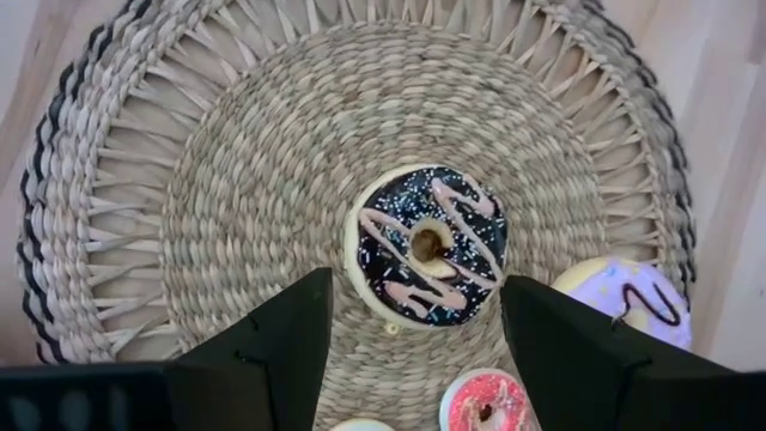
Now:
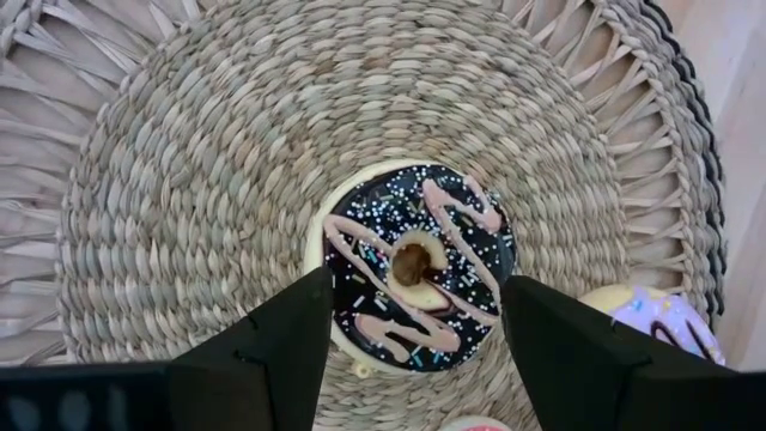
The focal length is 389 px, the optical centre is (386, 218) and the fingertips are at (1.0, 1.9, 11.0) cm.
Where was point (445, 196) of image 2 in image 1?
[449, 190]
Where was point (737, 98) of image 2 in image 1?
[697, 99]
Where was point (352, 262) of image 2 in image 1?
[381, 242]
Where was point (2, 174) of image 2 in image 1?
[121, 190]
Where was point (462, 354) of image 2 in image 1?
[468, 312]
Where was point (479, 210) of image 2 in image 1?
[476, 199]
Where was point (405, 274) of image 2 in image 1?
[421, 253]
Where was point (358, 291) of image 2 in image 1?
[386, 264]
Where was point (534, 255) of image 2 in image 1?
[527, 236]
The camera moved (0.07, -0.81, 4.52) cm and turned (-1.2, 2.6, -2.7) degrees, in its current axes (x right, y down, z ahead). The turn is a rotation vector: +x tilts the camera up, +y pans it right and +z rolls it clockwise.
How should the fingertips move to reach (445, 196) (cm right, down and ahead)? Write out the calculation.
Same point in image 1: (449, 190)
Lens distortion: small, but the shift is too small to rely on once the turn is undone
Estimated depth ≈ 14.1 cm
Right of the camera = (x − centre x) × depth ÷ focal length = (445 − 386) × 14.1 ÷ 389 = 2.1 cm
Down from the camera = (y − centre y) × depth ÷ focal length = (196 − 218) × 14.1 ÷ 389 = -0.8 cm
From the fingertips = (right, down, depth) − fingertips = (2.1, -0.8, 14.1) − (1.0, 1.9, 11.0) = (1.1, -2.7, 3.1) cm
Between the fingers? no
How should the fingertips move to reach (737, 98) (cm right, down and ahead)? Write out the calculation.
Same point in image 1: (697, 99)
Lens distortion: small
With the camera's turn undone = (697, 99) rotated by (1.2, -2.6, 2.7) degrees = (676, 108)
Disparity in x = 676 − 737 = -61 px
Pixels from centre = 676 − 386 = 290 px
Depth = (focal length × move right − pixels from centre × move ahead) ÷ disparity = (389 × 0.07 − 290 × 4.52) ÷ (-61) = (27.23 − 1310.8) ÷ (-61) = -1283.57 ÷ (-61) = 21.0 cm
Right of the camera ≈ 19.2 cm
Down from the camera ≈ -6.6 cm
From the fingertips = (right, down, depth) − fingertips = (19.2, -6.6, 21.0) − (1.0, 1.9, 11.0) = (18.2, -8.5, 10.0) cm
Between the fingers? no
